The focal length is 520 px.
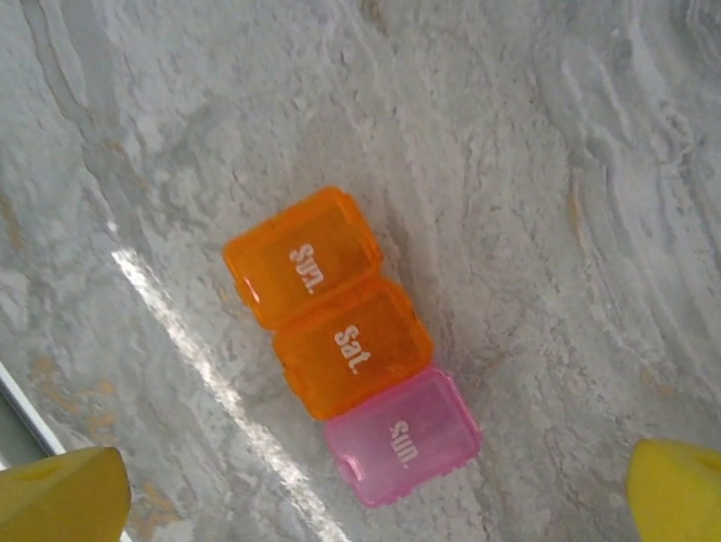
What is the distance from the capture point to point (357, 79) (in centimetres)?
16.5

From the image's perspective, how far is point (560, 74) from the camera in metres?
0.163

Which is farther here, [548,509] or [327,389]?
[548,509]

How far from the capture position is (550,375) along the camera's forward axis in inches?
6.45

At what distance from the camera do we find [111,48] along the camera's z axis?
0.168 m

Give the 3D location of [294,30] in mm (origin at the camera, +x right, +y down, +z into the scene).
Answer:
(-21, -77, 166)

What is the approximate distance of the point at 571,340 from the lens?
0.163m

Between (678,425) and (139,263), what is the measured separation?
0.182 metres

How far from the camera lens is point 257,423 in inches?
6.58

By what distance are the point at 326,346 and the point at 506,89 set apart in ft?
0.325

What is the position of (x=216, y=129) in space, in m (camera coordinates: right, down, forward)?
(-0.046, -0.046, 0.167)

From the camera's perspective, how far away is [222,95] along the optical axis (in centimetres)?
16.7

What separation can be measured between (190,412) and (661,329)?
155 mm

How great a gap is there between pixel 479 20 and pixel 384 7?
0.101 feet

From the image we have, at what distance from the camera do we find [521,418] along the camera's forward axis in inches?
6.47

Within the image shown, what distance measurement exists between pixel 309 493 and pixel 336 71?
0.449ft

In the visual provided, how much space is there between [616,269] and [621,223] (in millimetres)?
15

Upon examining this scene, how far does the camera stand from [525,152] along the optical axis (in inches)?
6.44

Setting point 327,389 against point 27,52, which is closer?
point 327,389

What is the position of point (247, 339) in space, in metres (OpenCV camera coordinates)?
(-0.037, 0.022, 0.167)

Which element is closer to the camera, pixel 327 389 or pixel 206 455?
pixel 327 389
